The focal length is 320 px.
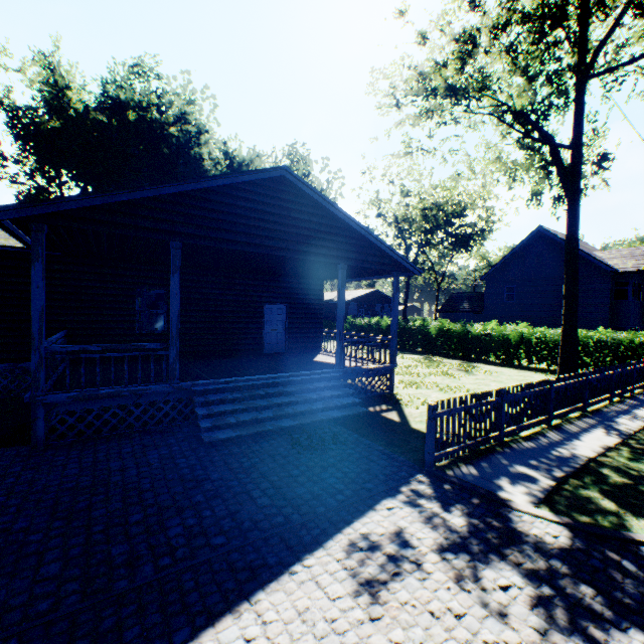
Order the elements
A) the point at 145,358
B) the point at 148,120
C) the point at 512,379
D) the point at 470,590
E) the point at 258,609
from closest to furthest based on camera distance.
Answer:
the point at 258,609, the point at 470,590, the point at 145,358, the point at 512,379, the point at 148,120

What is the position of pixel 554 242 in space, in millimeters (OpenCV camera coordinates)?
(20641, -7088, 28531)

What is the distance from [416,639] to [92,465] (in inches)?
231

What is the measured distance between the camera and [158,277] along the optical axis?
470 inches

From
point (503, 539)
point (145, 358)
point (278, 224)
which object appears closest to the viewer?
point (503, 539)

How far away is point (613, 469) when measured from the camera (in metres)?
6.11

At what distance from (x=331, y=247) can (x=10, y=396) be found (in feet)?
35.8

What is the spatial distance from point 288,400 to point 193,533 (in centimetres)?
436

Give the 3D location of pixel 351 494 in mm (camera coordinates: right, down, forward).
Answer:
(477, 2774, 5176)

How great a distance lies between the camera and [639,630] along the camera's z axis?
3.00m

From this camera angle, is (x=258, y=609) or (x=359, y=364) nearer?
(x=258, y=609)

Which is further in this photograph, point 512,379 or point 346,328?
point 346,328

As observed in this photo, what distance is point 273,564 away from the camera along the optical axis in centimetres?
369

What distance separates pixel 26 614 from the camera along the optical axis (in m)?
3.02

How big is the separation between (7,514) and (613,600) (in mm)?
7418

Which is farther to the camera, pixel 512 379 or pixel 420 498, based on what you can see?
pixel 512 379

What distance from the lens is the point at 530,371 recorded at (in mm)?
17562

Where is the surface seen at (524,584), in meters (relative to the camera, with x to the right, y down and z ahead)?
(2.19, 2.83, 3.48)

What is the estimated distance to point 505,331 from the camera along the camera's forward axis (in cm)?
2031

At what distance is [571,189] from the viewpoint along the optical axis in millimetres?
14898

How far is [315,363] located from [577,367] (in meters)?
12.9

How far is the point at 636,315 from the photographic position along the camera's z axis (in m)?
25.7

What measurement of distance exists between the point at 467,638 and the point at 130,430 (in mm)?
7284
